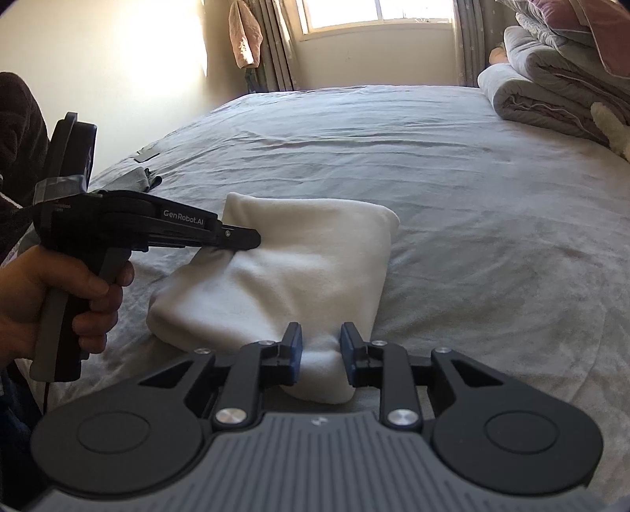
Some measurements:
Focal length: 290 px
distance camera to the grey garment seen at 138,179 (mm)	580
Euclidean the white garment seen at 307,256–the grey garment seen at 138,179 (mm)	598
pixel 315,143/the white garment seen at 307,256 farther from lens	pixel 315,143
pixel 503,210 distance to camera (mm)	286
excess range of pixel 472,182 relative to pixel 345,295 (mm)	179
depth of pixel 206,126 (mm)	1099
pixel 504,182 depth from viewpoint (mm)	340
